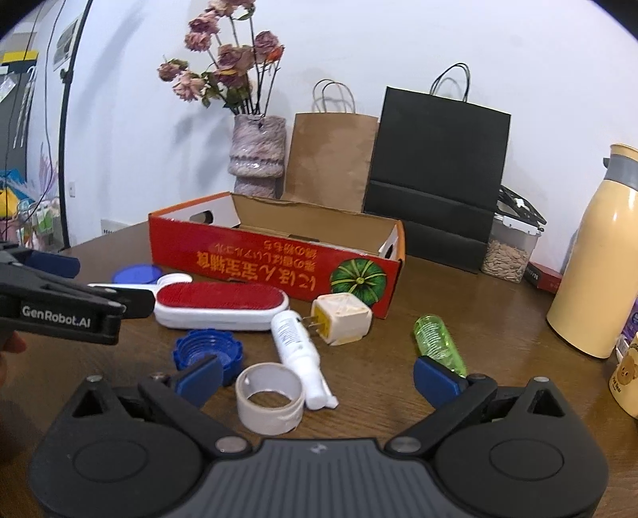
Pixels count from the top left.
camera depth of the plug adapter at column 343, row 319 = 10.2 in
the spot at pixel column 290, row 124 camera distance = 26.2 in
lens-to-table at column 459, row 303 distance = 15.4 in
camera depth of the white bottle at column 297, row 343 = 8.7 in
distance between the table at column 459, row 303 and the green bottle at column 439, row 343 = 7.0 in
the tape roll at column 269, row 399 depth value = 7.8 in
